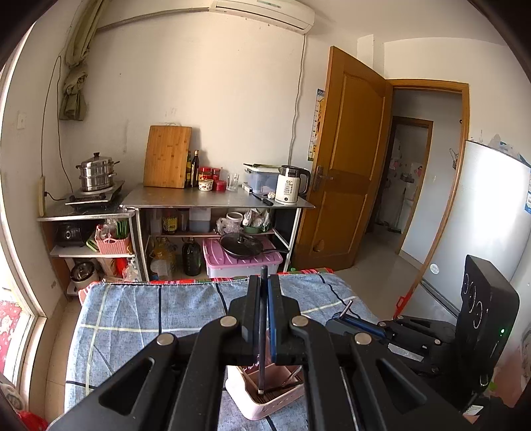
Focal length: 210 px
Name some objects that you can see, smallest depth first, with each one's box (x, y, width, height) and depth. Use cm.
pink plastic basket: [225, 364, 79, 56]; 20.8 cm
stainless steel steamer pot: [76, 152, 43, 40]; 86.9 cm
pink plastic basket: [96, 236, 36, 18]; 92.6 cm
wooden cutting board: [143, 125, 49, 63]; 122.4 cm
white electric kettle: [275, 165, 36, 40]; 125.5 cm
pink plastic storage box: [203, 237, 79, 41]; 129.5 cm
clear plastic container: [150, 209, 12, 27]; 129.9 cm
dark glass bottle: [191, 150, 8, 37]; 134.4 cm
black frying pan: [219, 232, 69, 27]; 136.0 cm
clear plastic container: [177, 208, 13, 24]; 139.5 cm
clear plastic container: [245, 166, 34, 27]; 140.1 cm
brown wooden door: [293, 47, 99, 223]; 140.5 cm
clear plastic container: [189, 208, 22, 25]; 143.5 cm
dark glass bottle: [182, 238, 20, 38]; 152.2 cm

